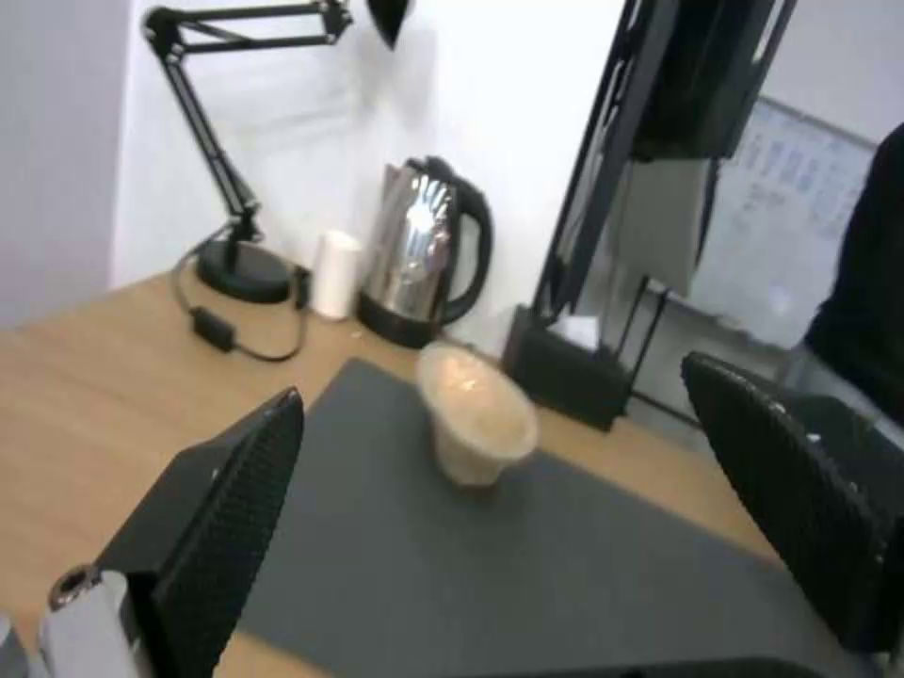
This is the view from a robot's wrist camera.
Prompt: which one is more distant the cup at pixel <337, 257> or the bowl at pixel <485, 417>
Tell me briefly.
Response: The cup is further away.

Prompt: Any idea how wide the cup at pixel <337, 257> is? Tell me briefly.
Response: About 0.067 m.

